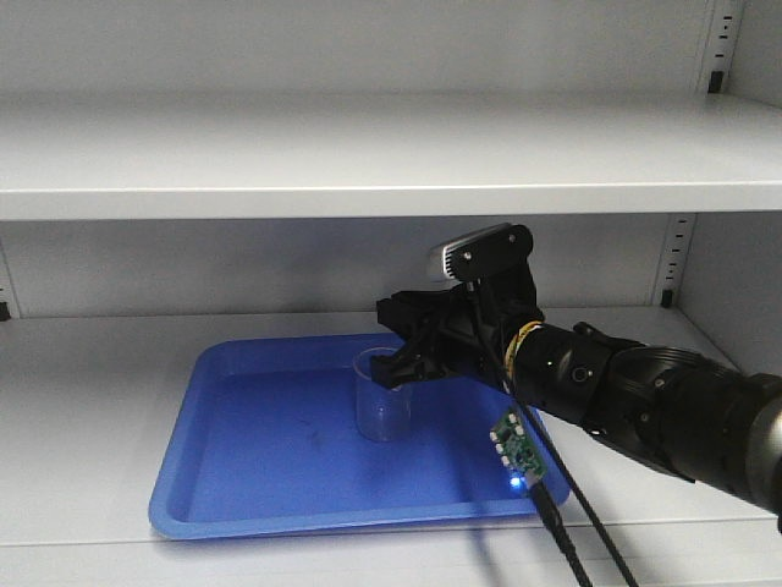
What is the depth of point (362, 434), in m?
0.574
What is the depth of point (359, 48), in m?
0.671
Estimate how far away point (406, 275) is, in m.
0.793
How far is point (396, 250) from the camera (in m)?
0.779
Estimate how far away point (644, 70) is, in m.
0.695
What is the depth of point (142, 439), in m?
0.575
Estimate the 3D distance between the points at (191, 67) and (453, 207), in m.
0.449
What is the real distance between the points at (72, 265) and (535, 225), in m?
0.589
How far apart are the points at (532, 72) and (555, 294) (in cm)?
28.6
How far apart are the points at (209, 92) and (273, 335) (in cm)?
29.2
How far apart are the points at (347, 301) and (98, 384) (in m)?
0.315
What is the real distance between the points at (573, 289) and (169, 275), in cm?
53.3
